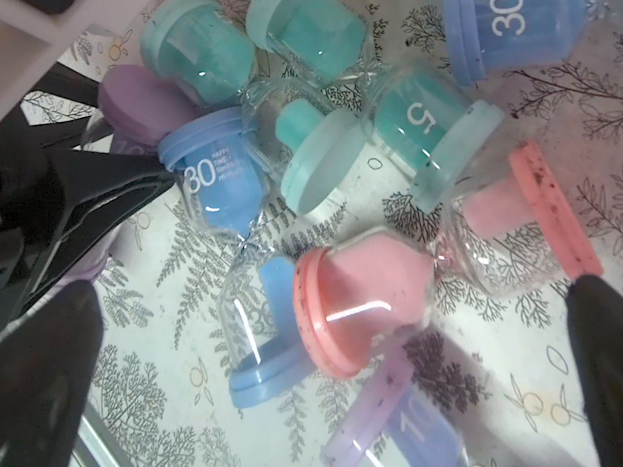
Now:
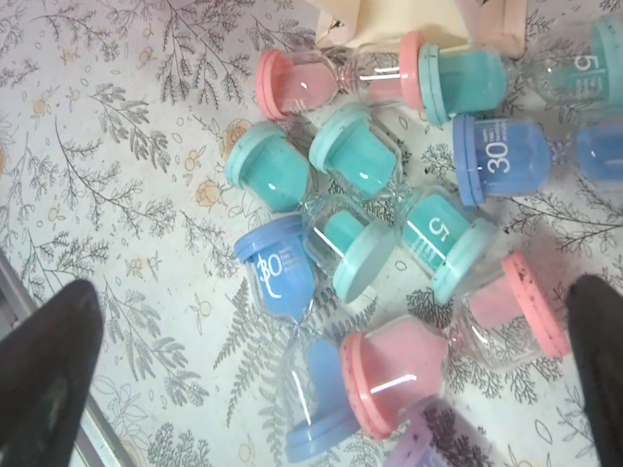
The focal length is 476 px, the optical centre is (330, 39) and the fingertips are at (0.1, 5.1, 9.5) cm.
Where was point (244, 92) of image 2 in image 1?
out of view
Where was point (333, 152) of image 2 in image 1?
[281, 24]
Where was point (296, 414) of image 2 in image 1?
[242, 349]
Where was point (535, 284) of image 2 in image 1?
[557, 187]
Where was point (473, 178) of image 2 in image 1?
[471, 45]
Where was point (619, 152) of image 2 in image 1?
out of view
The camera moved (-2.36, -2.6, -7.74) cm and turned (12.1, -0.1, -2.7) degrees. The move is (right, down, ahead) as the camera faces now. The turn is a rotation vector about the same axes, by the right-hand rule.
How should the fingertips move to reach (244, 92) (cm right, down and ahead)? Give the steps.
Same point in image 1: out of view, so can't triangulate
Depth by eye ≈ 34.7 cm
Right of the camera ≈ -6.3 cm
Down from the camera ≈ 3.6 cm
From the fingertips = (right, down, depth) - fingertips = (-6.3, 3.6, 34.7) - (0.1, 5.1, 9.5) = (-6.4, -1.5, 25.2) cm
Would the fingertips close on that exact spot? no
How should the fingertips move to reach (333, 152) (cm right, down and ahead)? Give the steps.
Same point in image 1: (281, 24)
Lens distortion: small
Corrected for the turn = (281, 24) rotated by (-12.1, 0.1, 2.7) degrees = (279, 123)
Parallax in x = 279 - 333 = -54 px
Pixels from centre = 279 - 330 = -51 px
Depth = (focal length · move right - pixels from centre · move ahead) / parallax = (476 · (-2.36) - (-51) · (-7.74)) / (-54) = (-1123.36 - 394.74) / (-54) = -1518.1 / (-54) = 28.1 cm
Right of the camera ≈ 0.2 cm
Down from the camera ≈ 6.2 cm
From the fingertips = (right, down, depth) - fingertips = (0.2, 6.2, 28.1) - (0.1, 5.1, 9.5) = (0.1, 1.1, 18.6) cm
Would the fingertips close on that exact spot? no
